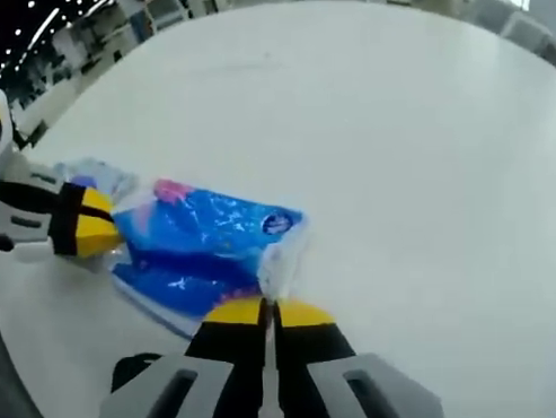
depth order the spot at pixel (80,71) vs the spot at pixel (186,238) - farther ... The spot at pixel (80,71)
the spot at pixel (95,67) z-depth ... 320.3 centimeters
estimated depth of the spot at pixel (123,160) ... 25.0 centimeters
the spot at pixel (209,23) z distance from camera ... 61.4 centimeters
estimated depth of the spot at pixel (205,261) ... 13.2 centimeters
